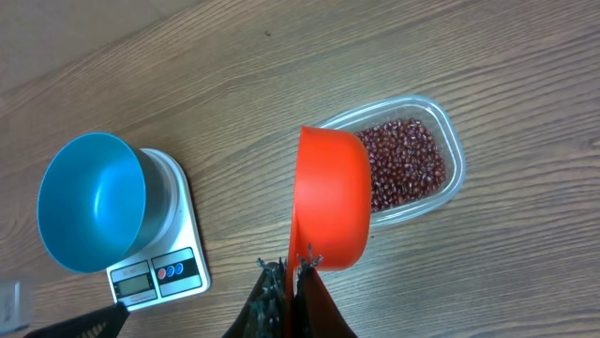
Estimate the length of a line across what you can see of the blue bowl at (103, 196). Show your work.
Physical size ≈ 16.7 cm
Edges: (38, 229), (158, 169)
Size in pixels = √((158 − 38)² + (229 − 169)²) = 134 px
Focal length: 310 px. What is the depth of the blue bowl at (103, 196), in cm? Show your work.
Depth = focal length × physical size ÷ size in pixels = 310 × 16.7 ÷ 134 = 38.6 cm
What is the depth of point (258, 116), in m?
0.43
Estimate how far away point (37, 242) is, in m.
0.51
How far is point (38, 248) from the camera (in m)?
0.51
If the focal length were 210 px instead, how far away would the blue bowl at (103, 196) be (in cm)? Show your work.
Depth = focal length × physical size ÷ size in pixels = 210 × 16.7 ÷ 134 = 26.2 cm
